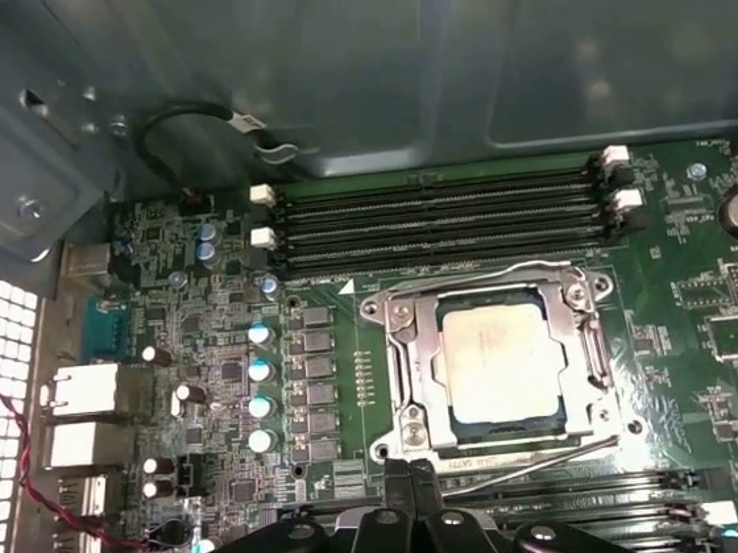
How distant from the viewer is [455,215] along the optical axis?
0.729 feet

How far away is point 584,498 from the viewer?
0.18 m

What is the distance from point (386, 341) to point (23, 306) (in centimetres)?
12.9

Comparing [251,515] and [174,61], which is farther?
[251,515]

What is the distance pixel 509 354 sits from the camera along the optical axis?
0.640ft

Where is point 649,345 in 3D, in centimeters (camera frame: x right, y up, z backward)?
(10.9, -2.7, -20.0)

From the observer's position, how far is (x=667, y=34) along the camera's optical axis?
170mm

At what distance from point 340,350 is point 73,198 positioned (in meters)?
0.11

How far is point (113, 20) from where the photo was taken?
0.15 meters

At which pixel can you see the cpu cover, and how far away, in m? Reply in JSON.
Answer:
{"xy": [405, 337], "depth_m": 0.205}

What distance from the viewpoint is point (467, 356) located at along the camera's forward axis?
0.20 meters

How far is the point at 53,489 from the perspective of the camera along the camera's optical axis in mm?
183

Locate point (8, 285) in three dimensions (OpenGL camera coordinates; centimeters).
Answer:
(-12.0, -0.3, -17.4)

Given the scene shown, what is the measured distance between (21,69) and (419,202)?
14.6 cm

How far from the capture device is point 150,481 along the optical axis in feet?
0.62

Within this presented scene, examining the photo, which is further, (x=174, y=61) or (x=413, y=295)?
(x=413, y=295)

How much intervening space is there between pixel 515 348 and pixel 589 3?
0.387ft

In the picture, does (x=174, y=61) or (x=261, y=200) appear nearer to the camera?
(x=174, y=61)
